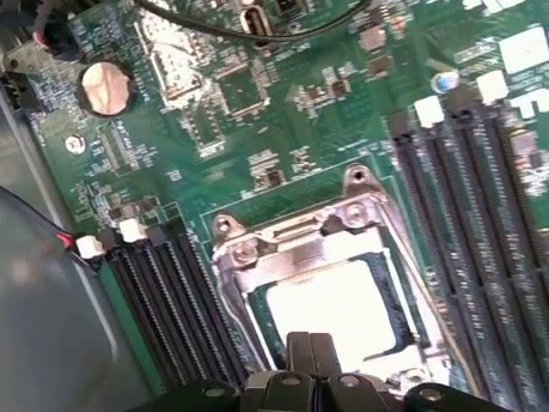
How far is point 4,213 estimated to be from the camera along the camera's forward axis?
0.172 meters

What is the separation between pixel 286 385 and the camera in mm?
107

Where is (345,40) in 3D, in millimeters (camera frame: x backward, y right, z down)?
(-170, 25, -59)

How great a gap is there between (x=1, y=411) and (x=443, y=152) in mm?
169

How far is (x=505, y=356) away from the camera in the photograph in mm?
179

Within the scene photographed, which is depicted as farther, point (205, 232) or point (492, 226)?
point (205, 232)

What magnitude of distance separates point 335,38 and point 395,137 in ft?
0.142

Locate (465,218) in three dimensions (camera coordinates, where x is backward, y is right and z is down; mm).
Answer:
(-172, 70, 5)

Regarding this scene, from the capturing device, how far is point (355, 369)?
187mm

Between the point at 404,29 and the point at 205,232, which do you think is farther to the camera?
the point at 205,232

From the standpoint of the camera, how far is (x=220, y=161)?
187 millimetres

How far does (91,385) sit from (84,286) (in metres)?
0.041

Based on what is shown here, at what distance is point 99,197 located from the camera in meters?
0.200

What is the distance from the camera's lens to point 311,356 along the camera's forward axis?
131 millimetres

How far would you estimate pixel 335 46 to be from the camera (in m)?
0.171

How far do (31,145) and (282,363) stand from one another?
140 millimetres

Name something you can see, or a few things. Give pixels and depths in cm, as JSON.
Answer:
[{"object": "cpu", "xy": [340, 303], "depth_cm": 18.2}, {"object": "metal-framed socket", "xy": [250, 250], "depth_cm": 18.6}]
